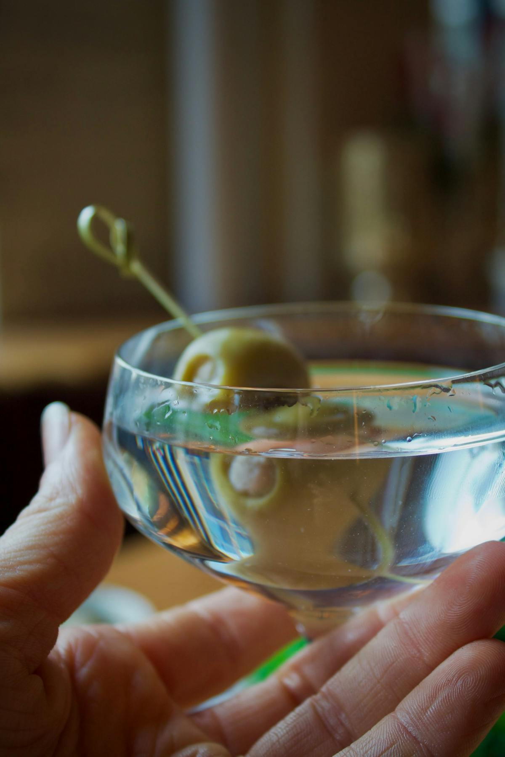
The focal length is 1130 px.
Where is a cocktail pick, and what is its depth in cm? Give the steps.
Location: (127, 258)
Edges: (83, 208), (200, 335)
Apparent size = sqrt((200 - 83)**2 + (335 - 208)**2) = 173 px
True size ~ 3.3 cm
Depth = focal length * true size / apparent size = 1130 * 3.3 / 173 = 21.6 cm
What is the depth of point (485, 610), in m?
0.189
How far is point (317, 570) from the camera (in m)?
0.174
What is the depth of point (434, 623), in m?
0.193
